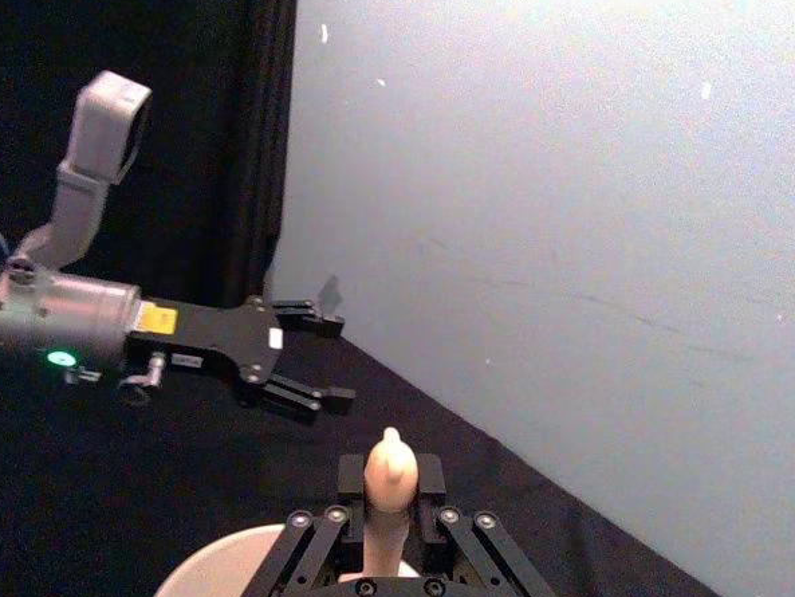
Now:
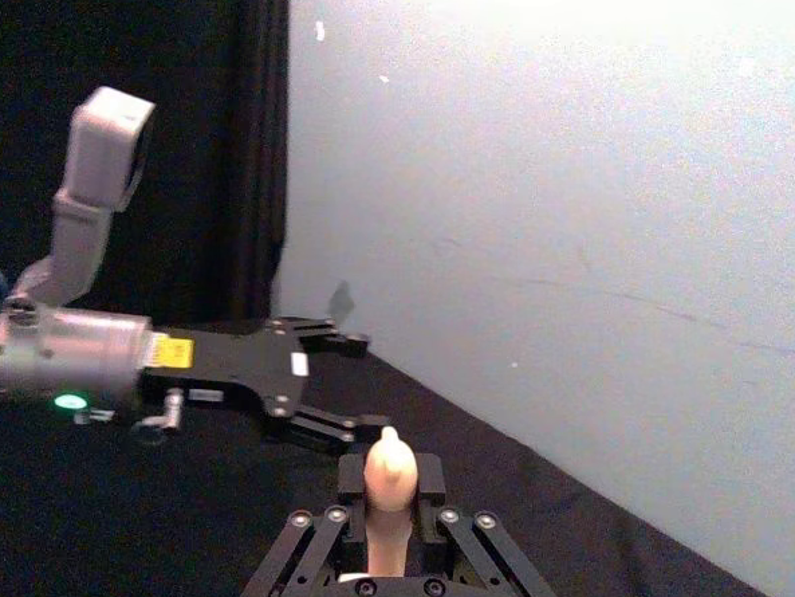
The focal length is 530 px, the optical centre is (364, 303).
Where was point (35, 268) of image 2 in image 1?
[36, 233]
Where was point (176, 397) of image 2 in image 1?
[159, 360]
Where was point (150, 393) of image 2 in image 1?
[135, 355]
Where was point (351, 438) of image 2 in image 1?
[319, 407]
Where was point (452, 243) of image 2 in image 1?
[436, 242]
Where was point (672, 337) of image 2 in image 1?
[630, 338]
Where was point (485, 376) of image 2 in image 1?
[460, 370]
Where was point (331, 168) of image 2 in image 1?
[327, 165]
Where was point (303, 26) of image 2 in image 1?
[308, 26]
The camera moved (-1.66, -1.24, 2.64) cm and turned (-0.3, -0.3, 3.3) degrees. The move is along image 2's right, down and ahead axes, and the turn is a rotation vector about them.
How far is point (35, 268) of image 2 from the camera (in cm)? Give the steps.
Same point in image 1: (36, 233)
Lens distortion: small
With the camera's turn undone = (36, 233) rotated by (0.3, 0.3, -3.3) degrees = (36, 249)
Disparity in y = 249 - 268 = -19 px
Pixels from centre = 249 - 303 = -54 px
Depth = (focal length × move down - pixels from centre × move ahead) / disparity = (530 × (-1.24) - (-54) × 2.64) / (-19) = (-657.2 - (-142.56)) / (-19) = -514.64 / (-19) = 27.1 cm
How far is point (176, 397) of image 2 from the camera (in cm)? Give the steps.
Same point in image 1: (159, 360)
Lens distortion: small
With the camera's turn undone = (159, 360) rotated by (0.3, 0.3, -3.3) degrees = (166, 369)
Disparity in y = 369 - 397 = -28 px
Pixels from centre = 369 - 303 = 66 px
Depth = (focal length × move down - pixels from centre × move ahead) / disparity = (530 × (-1.24) - 66 × 2.64) / (-28) = (-657.2 - 174.24) / (-28) = -831.44 / (-28) = 29.7 cm
